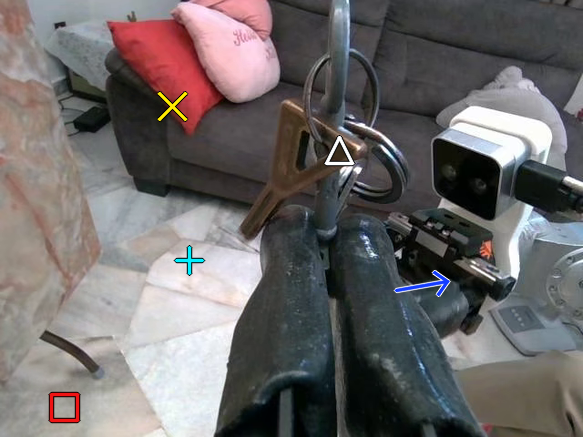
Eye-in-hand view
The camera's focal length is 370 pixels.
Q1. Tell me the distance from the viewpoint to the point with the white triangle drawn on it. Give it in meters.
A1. Roughly 0.084 meters.

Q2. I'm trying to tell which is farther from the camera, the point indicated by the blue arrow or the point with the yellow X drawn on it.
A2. The point with the yellow X drawn on it, by depth.

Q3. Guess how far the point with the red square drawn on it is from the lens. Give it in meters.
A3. Depth: 0.889 meters.

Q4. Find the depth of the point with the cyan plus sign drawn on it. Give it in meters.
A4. It's about 1.298 meters away.

